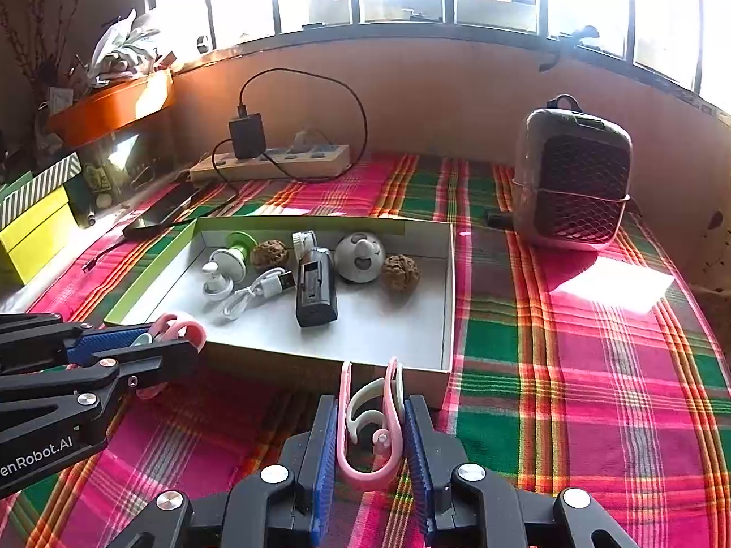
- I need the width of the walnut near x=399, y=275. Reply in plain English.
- The real width of the walnut near x=399, y=275 is roughly 2.7 cm.
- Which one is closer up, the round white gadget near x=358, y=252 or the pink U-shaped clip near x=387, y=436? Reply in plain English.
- Weighing the round white gadget near x=358, y=252 against the pink U-shaped clip near x=387, y=436 for camera distance, the nearer is the pink U-shaped clip.
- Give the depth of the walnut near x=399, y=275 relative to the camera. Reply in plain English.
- From the lens, the walnut near x=399, y=275 is about 24.4 cm away.
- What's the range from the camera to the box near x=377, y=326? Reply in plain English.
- Along the camera's viewing axis, the box near x=377, y=326 is 23.7 cm out.
